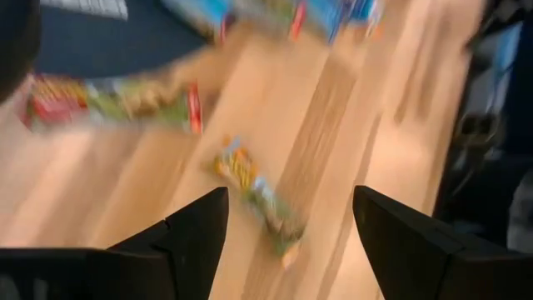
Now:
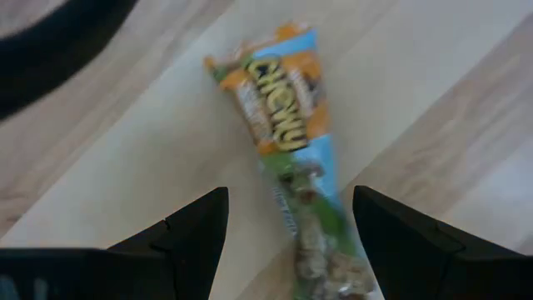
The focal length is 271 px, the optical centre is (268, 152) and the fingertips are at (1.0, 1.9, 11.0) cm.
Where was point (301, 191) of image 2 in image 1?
[259, 201]
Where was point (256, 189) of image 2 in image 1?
[239, 208]
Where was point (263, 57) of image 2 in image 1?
[225, 152]
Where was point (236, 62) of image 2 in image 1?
[215, 157]
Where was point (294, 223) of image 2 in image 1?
[261, 212]
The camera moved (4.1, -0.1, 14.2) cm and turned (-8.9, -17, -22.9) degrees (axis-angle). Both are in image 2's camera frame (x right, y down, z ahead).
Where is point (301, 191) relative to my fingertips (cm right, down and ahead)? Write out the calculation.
Match in image 1: (259, 201)
Lens distortion: small
With the camera's turn undone = (259, 201) rotated by (8.9, 17, 22.9) degrees = (328, 169)
Shift in x = 328 − 301 = 27 px
Pixels from centre = 328 − 268 = 60 px
Depth = (focal length × move right − pixels from centre × move ahead) ÷ shift = (271 × 4.1 − 60 × 14.2) ÷ 27 = (1111.1 − 852) ÷ 27 = 259.1 ÷ 27 = 9.6 cm
Right of the camera = (x − centre x) × depth ÷ focal length = (301 − 268) × 9.6 ÷ 271 = 1.2 cm
Down from the camera = (y − centre y) × depth ÷ focal length = (191 − 152) × 9.6 ÷ 271 = 1.4 cm
Offset = (right, down, depth) − fingertips = (1.2, 1.4, 9.6) − (1.0, 1.9, 11.0) = (0.2, -0.5, -1.4) cm
If I closed now, would that point be between the fingertips? yes
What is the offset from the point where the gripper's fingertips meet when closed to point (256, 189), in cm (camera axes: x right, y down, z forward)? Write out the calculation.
Match in image 1: (239, 208)
Lens distortion: small
With the camera's turn undone = (239, 208) rotated by (8.9, 17, 22.9) degrees = (307, 167)
Shift in x = 307 − 256 = 51 px
Pixels from centre = 307 − 268 = 39 px
Depth = (focal length × move right − pixels from centre × move ahead) ÷ shift = (271 × 4.1 − 39 × 14.2) ÷ 51 = (1111.1 − 553.8) ÷ 51 = 557.3 ÷ 51 = 10.9 cm
Right of the camera = (x − centre x) × depth ÷ focal length = (256 − 268) × 10.9 ÷ 271 = -0.5 cm
Down from the camera = (y − centre y) × depth ÷ focal length = (189 − 152) × 10.9 ÷ 271 = 1.5 cm
Offset = (right, down, depth) − fingertips = (-0.5, 1.5, 10.9) − (1.0, 1.9, 11.0) = (-1.5, -0.4, -0.1) cm
If I closed now, would that point be between the fingertips? yes
